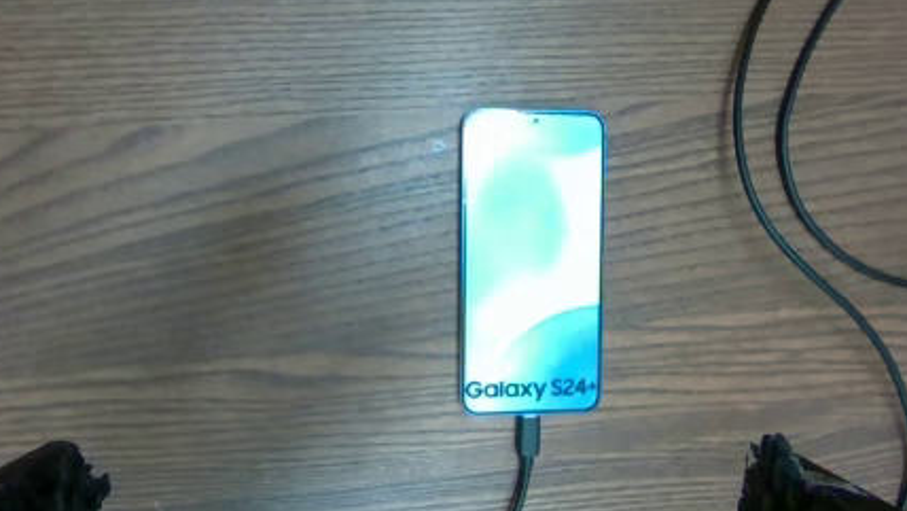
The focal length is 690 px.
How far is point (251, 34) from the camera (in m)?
0.343
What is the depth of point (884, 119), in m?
0.390
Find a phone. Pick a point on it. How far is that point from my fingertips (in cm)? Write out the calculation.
Where the fingertips would meet: at (421, 482), depth ≈ 9.5 cm
Phone: at (532, 151), depth ≈ 35.5 cm
Forward = object depth - fingertip depth = 35.5 - 9.5 = 26.0 cm
Right of the fingertips ≈ 5.5 cm
Down from the fingertips ≈ -7.9 cm
Straight-line distance = sqrt(forward^2 + right^2 + down^2) = sqrt(26.0^2 + 5.5^2 + (-7.9)^2) = 27.7 cm
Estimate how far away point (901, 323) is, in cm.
39.8
